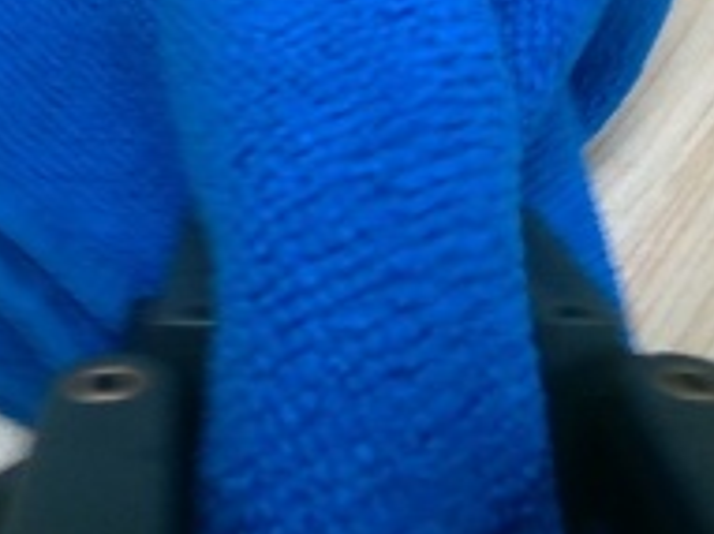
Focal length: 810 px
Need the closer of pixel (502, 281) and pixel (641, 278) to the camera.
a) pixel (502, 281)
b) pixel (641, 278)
a
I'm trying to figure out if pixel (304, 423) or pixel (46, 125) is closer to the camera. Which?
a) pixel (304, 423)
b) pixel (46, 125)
a
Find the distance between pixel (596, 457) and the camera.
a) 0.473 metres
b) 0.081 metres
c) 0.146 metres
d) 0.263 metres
b
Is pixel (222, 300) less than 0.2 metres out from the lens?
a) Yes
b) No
a
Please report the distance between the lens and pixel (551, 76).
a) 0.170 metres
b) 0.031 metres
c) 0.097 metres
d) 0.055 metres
c
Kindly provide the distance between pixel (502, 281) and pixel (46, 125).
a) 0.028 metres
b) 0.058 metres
b
